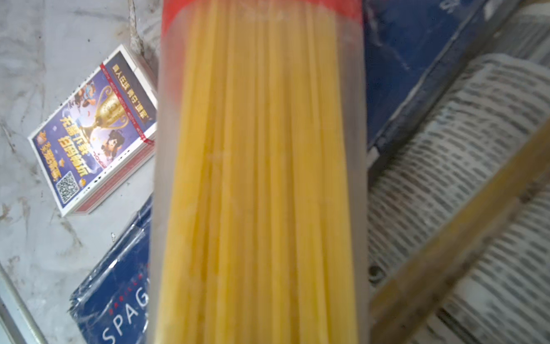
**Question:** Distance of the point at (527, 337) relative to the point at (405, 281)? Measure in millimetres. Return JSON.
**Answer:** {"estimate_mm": 33}

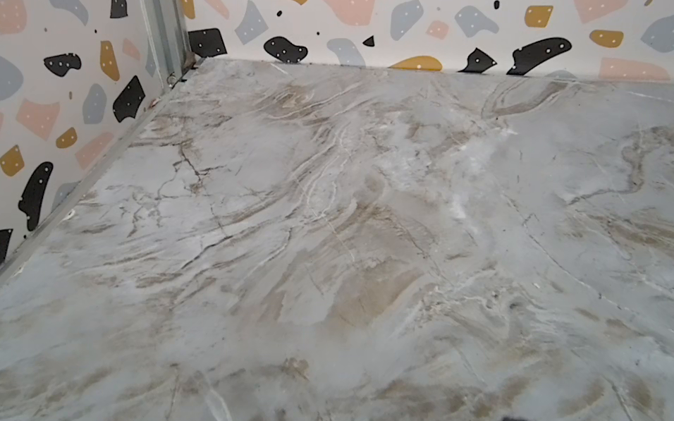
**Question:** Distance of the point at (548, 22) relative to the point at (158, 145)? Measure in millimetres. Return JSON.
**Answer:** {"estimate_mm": 367}

